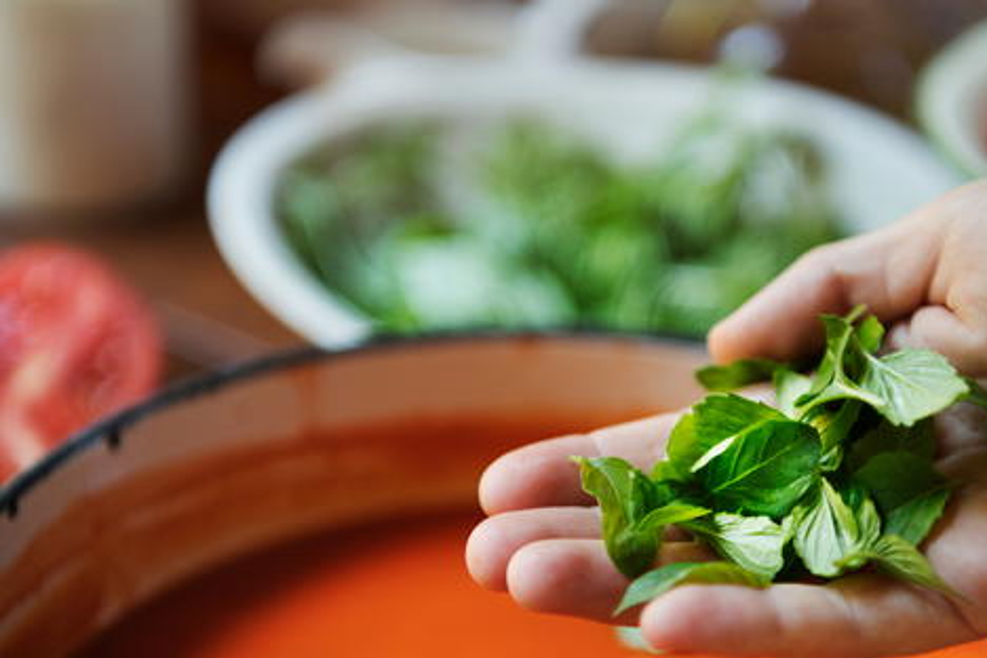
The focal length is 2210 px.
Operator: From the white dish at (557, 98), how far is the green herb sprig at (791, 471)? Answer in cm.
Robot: Close to 41.3 cm.
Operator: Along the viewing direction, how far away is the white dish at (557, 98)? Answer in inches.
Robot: Estimated at 34.4 in.
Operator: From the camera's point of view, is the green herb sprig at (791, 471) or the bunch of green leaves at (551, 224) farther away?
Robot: The bunch of green leaves, I'd say.
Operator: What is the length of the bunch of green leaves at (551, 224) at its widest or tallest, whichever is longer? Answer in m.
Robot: My estimate is 0.208 m.
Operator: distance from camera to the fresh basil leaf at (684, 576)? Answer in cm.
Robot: The camera is 45.7 cm from the fresh basil leaf at (684, 576).
